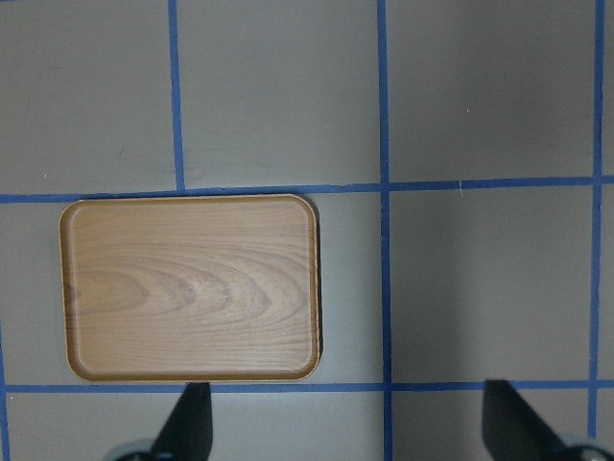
Operator: With 20cm more along my pointing direction, would I still be short of the tray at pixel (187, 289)? Write 1 for yes and 0 for no.
Robot: 1
Operator: The tray, left of the hand or right of it?
Robot: left
